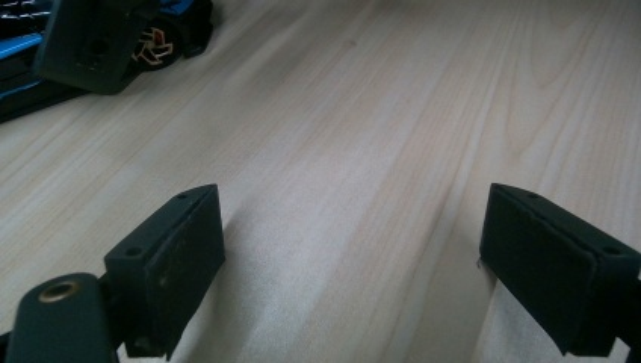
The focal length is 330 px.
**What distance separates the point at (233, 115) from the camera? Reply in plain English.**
Maybe 12.5 centimetres.

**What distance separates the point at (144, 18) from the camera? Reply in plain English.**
Maybe 11.5 centimetres.

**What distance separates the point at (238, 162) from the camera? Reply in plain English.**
Maybe 11.4 centimetres.

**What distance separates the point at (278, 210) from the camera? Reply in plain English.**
Maybe 10.6 centimetres.

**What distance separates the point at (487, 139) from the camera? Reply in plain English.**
Maybe 12.1 centimetres.

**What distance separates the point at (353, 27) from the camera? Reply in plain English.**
Maybe 15.1 centimetres.

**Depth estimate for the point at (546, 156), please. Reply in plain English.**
It's about 11.8 centimetres away.

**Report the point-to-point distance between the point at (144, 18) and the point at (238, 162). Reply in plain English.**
Straight line: 6.1 centimetres.

